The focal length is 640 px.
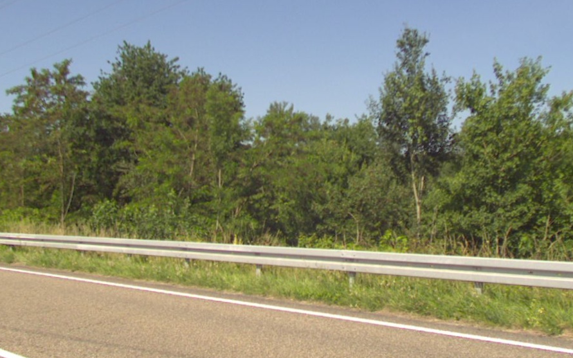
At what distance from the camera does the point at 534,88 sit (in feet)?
52.2

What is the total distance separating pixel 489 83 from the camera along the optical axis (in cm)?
1627

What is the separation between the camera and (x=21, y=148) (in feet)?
125

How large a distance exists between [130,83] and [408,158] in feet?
85.1

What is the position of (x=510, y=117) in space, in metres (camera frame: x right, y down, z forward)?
(5.37, -1.43, 15.65)

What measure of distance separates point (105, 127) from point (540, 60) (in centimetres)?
2645

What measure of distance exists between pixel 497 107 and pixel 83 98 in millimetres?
23608

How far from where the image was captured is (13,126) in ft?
127

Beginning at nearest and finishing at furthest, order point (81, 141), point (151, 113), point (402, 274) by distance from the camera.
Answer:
point (402, 274) < point (151, 113) < point (81, 141)

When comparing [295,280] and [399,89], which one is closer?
[295,280]

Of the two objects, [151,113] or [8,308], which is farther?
[151,113]

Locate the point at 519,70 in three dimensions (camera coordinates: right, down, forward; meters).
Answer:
(5.63, -2.55, 15.84)

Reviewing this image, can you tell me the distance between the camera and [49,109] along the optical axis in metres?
33.3

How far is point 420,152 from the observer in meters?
16.4

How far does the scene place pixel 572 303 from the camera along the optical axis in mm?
8015

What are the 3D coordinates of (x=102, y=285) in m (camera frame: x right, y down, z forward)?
(-3.53, 1.98, 12.12)

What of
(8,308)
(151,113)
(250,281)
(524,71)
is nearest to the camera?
(8,308)

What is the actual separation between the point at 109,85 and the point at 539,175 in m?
26.8

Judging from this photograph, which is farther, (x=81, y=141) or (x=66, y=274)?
(x=81, y=141)

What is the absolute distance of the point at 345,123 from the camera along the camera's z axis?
37.7 m

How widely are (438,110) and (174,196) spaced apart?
10.6m

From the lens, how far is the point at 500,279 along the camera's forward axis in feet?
25.9

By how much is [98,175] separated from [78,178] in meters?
2.00
